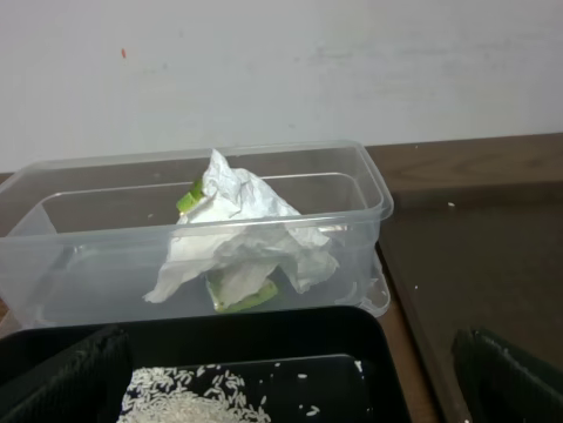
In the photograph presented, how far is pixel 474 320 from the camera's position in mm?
297

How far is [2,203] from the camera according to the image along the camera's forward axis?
0.321 meters

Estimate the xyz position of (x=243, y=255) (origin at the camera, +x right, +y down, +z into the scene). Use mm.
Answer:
(-27, 32, 275)

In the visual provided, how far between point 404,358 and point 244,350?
0.380 feet

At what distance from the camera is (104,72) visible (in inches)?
22.00

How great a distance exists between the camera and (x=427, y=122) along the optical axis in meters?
0.600

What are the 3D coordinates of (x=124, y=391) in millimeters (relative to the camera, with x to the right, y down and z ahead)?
(-39, 45, 95)

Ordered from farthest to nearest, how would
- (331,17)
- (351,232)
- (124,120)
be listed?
1. (124,120)
2. (331,17)
3. (351,232)

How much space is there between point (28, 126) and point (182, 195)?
1.273 feet

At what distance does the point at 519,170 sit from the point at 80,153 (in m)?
0.659

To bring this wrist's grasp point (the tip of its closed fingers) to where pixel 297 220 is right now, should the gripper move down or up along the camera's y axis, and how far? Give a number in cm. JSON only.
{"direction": "up", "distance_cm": 2.8}

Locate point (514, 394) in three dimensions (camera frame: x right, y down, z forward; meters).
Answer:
(0.045, 0.036, 0.072)

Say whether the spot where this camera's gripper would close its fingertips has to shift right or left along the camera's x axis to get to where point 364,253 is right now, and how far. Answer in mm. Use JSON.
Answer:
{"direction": "right", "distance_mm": 59}

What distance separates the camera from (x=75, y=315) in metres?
0.310

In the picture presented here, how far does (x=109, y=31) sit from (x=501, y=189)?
55.7 cm

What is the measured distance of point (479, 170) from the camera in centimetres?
51.8

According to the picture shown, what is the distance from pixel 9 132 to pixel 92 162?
34.9 cm

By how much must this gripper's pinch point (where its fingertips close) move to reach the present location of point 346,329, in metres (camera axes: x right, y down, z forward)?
(0.045, 0.050, 0.175)

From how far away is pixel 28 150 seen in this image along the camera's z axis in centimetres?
61.6

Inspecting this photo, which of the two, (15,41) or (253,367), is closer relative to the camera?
(253,367)

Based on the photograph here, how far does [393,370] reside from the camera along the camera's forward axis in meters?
0.224

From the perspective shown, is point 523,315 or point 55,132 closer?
point 523,315

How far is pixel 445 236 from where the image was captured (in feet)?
1.290

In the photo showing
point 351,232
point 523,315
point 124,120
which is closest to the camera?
point 351,232

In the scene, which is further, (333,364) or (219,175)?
(219,175)

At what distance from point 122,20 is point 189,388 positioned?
1.607ft

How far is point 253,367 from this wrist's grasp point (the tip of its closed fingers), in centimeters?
19.6
